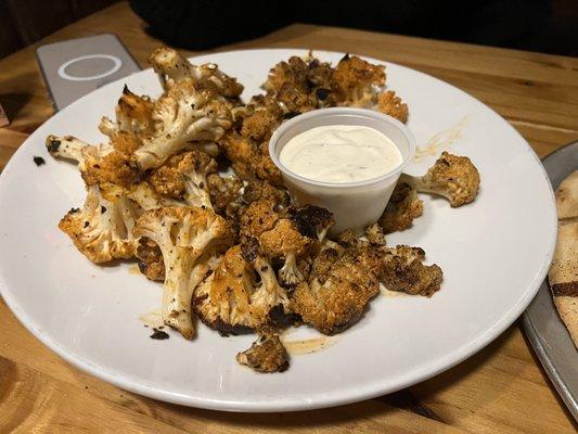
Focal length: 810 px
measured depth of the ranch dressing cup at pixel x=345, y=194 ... 0.38 meters
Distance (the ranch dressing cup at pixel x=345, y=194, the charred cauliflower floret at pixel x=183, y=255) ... 0.08 meters
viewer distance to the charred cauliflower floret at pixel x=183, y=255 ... 0.37 meters
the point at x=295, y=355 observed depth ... 0.34 meters
